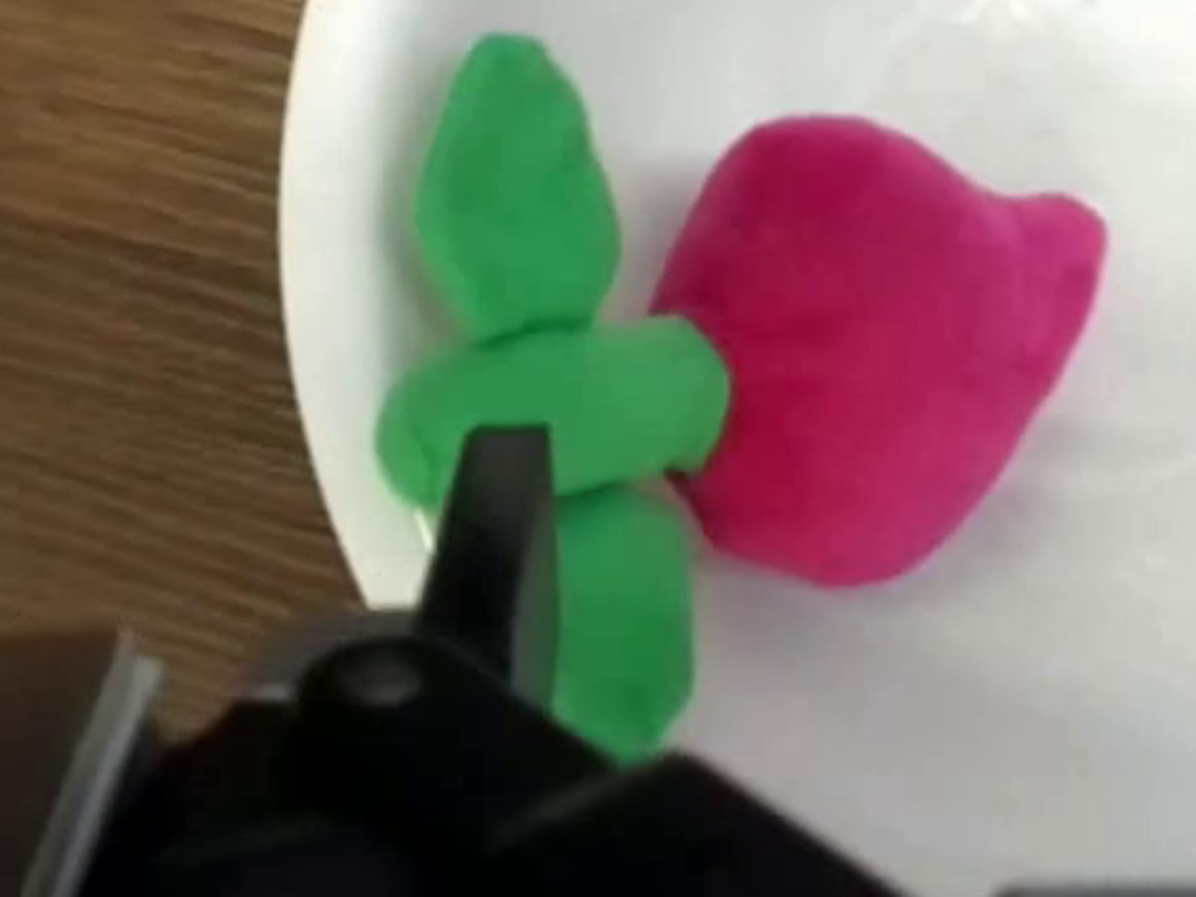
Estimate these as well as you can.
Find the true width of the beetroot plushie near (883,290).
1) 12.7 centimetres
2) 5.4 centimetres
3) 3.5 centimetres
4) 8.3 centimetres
2
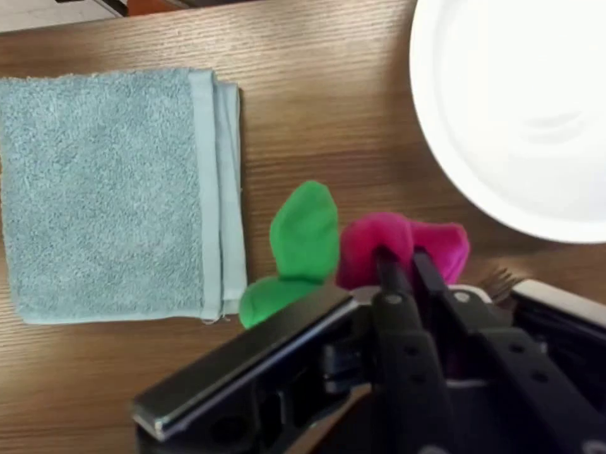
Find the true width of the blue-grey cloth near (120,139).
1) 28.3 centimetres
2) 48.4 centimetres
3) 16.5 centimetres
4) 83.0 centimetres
3
